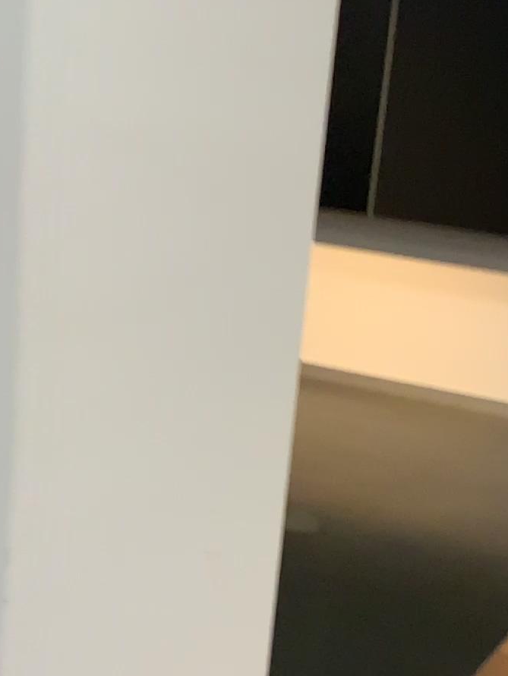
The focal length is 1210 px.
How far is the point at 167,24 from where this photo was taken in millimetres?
1257

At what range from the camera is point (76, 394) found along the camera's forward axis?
1.22 meters

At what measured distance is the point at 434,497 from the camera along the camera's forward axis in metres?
4.26

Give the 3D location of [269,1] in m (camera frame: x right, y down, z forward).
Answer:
(0.02, -0.39, 1.43)

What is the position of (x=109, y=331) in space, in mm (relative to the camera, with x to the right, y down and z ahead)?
(-146, -5, 1253)

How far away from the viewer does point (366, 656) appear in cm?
301

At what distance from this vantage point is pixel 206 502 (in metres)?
1.52

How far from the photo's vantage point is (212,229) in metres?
1.42

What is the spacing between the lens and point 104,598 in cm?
132

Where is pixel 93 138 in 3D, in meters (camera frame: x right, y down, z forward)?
(-0.15, -0.19, 1.18)

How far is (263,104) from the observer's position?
147cm

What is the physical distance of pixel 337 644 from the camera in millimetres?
3067
